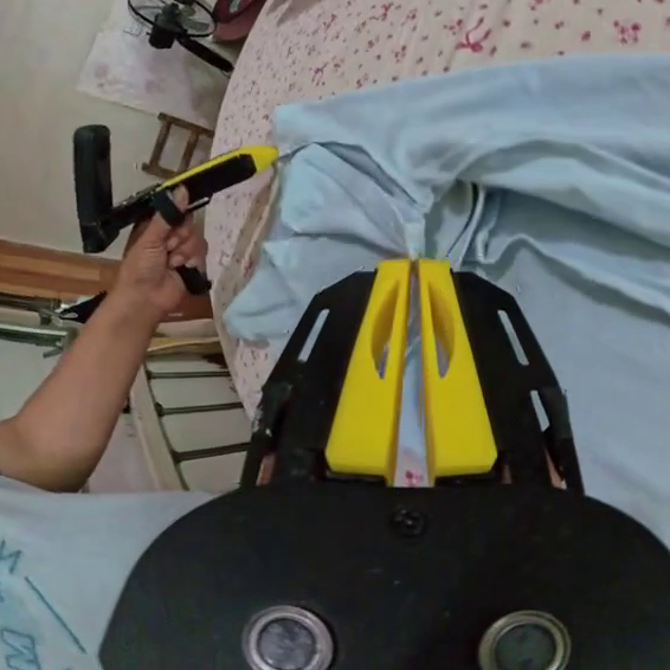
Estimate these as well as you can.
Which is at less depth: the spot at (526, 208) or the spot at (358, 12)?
That's the spot at (526, 208).

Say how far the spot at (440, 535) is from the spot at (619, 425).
About 10.3 cm.

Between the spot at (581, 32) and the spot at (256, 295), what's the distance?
Looks like 30.1 cm.

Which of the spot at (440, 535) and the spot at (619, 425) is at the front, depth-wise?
The spot at (440, 535).

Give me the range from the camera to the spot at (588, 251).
The depth is 10.3 cm.

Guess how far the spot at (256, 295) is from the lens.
Close to 29.0 cm.

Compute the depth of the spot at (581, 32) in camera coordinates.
The camera is 8.6 cm from the spot at (581, 32).

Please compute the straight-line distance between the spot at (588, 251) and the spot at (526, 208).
I'd say 3.5 cm.

